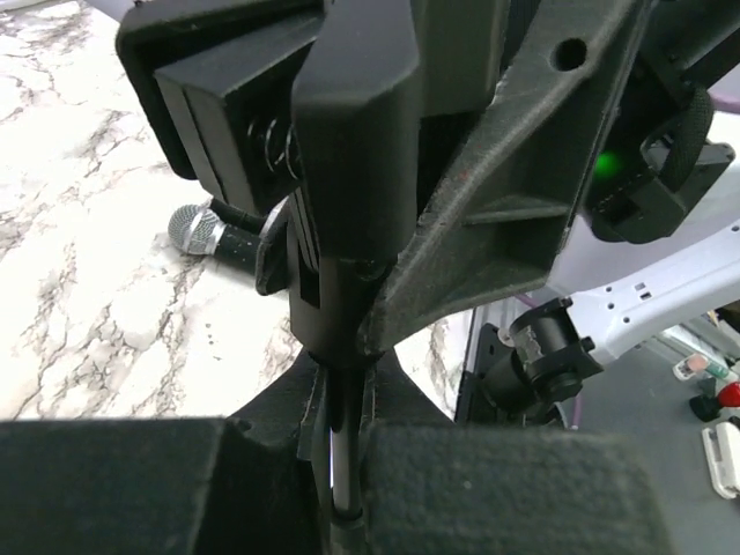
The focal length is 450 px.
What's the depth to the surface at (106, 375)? Its depth is about 0.367 metres.
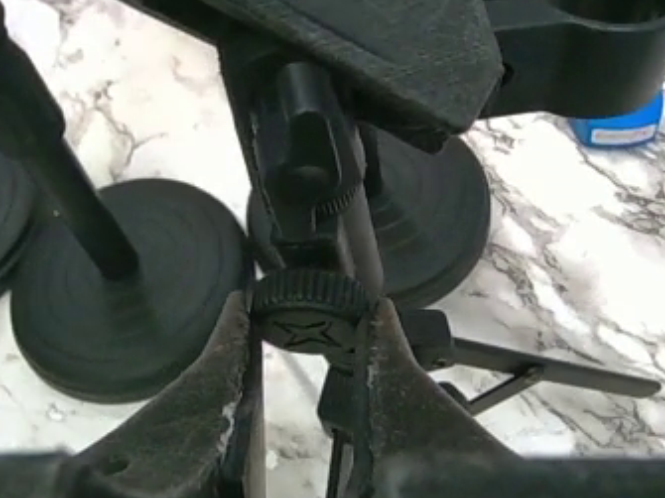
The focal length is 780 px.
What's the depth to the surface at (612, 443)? Its depth is about 0.295 metres.
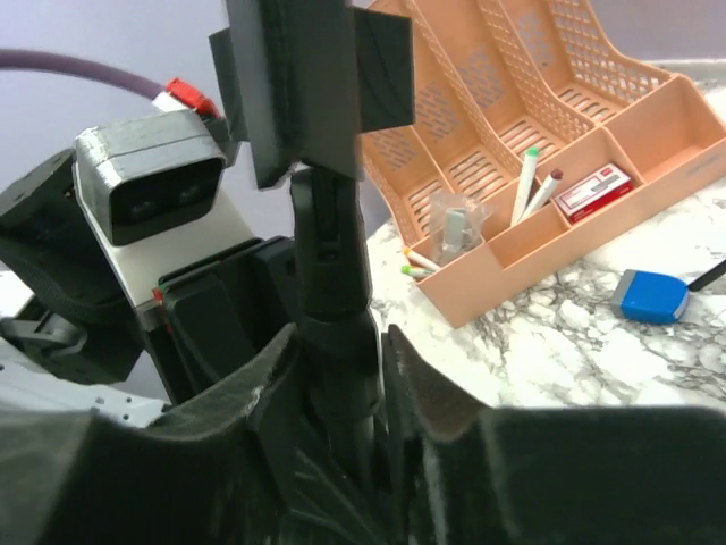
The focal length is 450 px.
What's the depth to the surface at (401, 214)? Its depth is about 0.643 metres.
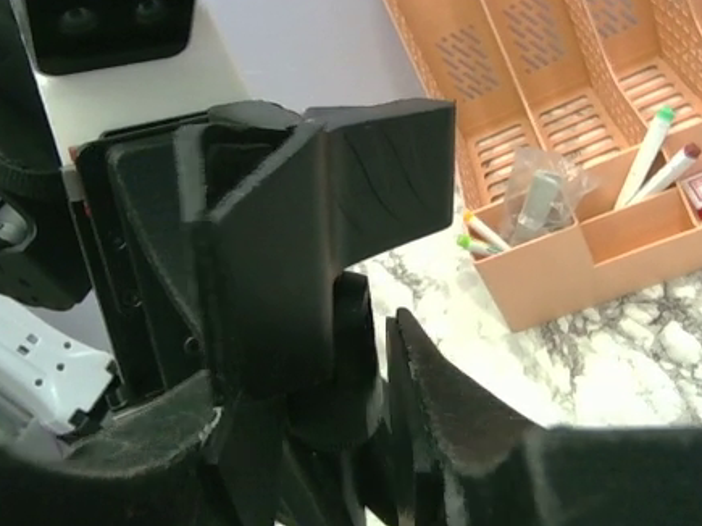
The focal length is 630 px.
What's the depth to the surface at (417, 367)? Its depth is about 0.103 metres.
